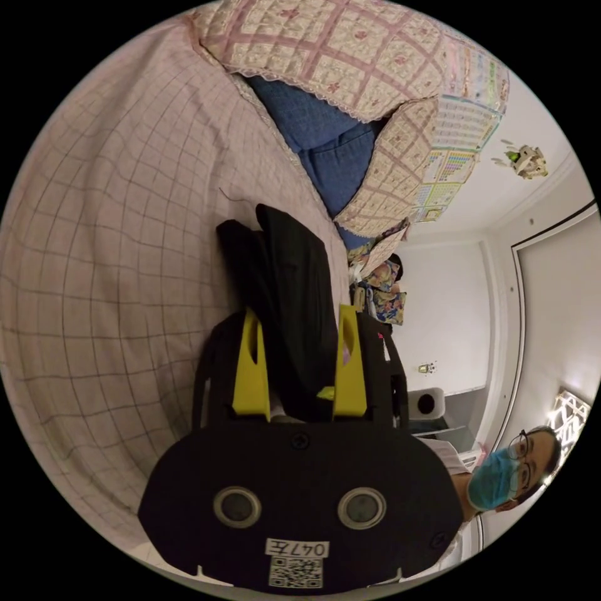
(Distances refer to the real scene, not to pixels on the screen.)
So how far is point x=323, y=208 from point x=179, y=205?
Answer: 0.777 m
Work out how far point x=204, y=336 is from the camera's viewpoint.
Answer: 0.140 m
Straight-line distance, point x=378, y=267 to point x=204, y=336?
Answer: 2.768 m
